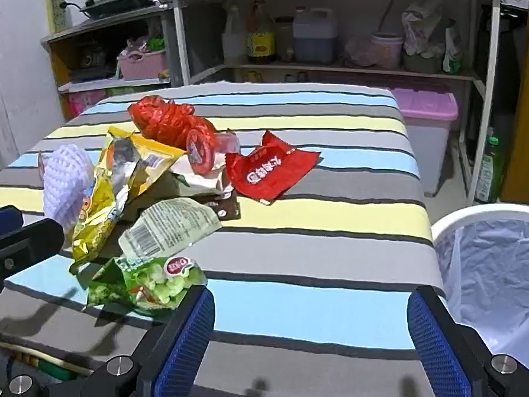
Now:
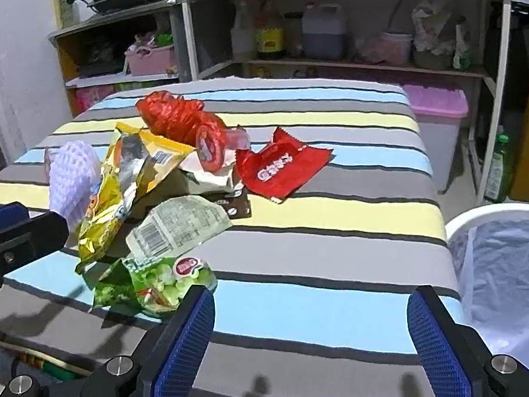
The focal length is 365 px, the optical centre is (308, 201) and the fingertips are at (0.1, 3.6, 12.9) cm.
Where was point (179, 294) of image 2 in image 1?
[170, 292]
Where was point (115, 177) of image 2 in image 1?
[107, 180]
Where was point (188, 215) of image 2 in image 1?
[178, 216]
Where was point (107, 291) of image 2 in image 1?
[100, 290]
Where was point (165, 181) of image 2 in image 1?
[157, 183]
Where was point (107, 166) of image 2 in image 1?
[100, 169]
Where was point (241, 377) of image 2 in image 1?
[239, 376]
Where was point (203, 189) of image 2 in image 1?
[193, 191]
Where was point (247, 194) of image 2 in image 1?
[236, 197]
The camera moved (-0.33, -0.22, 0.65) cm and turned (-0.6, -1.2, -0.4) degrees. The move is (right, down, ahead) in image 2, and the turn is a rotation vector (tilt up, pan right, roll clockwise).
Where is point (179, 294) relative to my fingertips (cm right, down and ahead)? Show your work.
Same point in image 1: (170, 292)
Lens distortion: too large to triangulate
Estimated depth: about 20.0 cm
Right of the camera: about -7.5 cm
Down from the camera: about 5.5 cm
Offset = (right, down, depth) - fingertips = (-7.5, 5.5, 20.0) - (0.1, 3.6, 12.9) = (-7.6, 1.9, 7.1) cm
Would closing now pinch that exact spot? no
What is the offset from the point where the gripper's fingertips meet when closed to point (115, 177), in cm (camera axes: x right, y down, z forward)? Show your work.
Same point in image 1: (107, 180)
Lens distortion: too large to triangulate
Estimated depth: about 25.0 cm
Right of the camera: about -14.7 cm
Down from the camera: about -1.8 cm
Offset = (right, down, depth) - fingertips = (-14.7, -1.8, 25.0) - (0.1, 3.6, 12.9) = (-14.8, -5.4, 12.1) cm
Would closing now pinch that exact spot? no
